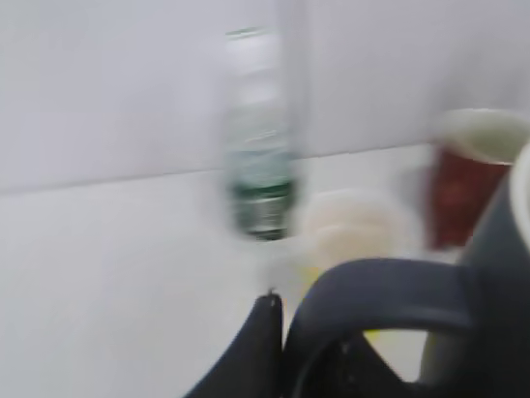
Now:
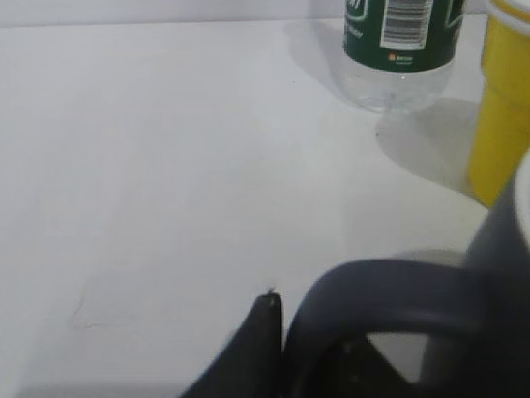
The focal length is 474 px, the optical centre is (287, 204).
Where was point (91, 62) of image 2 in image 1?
[47, 230]
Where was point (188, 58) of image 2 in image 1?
[121, 219]
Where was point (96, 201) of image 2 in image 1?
[66, 360]
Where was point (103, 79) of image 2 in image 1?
[58, 247]
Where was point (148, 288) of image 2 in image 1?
out of view
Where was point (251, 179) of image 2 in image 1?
[170, 328]
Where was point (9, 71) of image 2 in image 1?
out of view
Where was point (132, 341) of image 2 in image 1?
out of view
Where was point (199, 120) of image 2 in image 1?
[133, 279]
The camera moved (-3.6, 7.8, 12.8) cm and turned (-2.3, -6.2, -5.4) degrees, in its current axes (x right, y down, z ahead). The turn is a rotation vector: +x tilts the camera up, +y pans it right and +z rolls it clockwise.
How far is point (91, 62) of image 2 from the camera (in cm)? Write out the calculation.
Match in image 1: (47, 230)
Lens distortion: small
With the camera's turn undone = (47, 230) rotated by (2.3, 6.2, 5.4) degrees = (108, 191)
Disparity in y = 191 - 62 = 129 px
Pixels from centre = 191 - 204 = -13 px
Depth = (focal length · move down - pixels from centre · move ahead) / disparity = (474 · 7.8 - (-13) · 12.8) / 129 = (3697.2 - (-166.4)) / 129 = 3863.6 / 129 = 30.0 cm
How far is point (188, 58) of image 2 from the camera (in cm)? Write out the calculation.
Match in image 1: (121, 219)
Lens distortion: small
With the camera's turn undone = (121, 219) rotated by (2.3, 6.2, 5.4) degrees = (177, 187)
Disparity in y = 187 - 58 = 129 px
Pixels from centre = 187 - 204 = -17 px
Depth = (focal length · move down - pixels from centre · move ahead) / disparity = (474 · 7.8 - (-17) · 12.8) / 129 = (3697.2 - (-217.6)) / 129 = 3914.8 / 129 = 30.3 cm
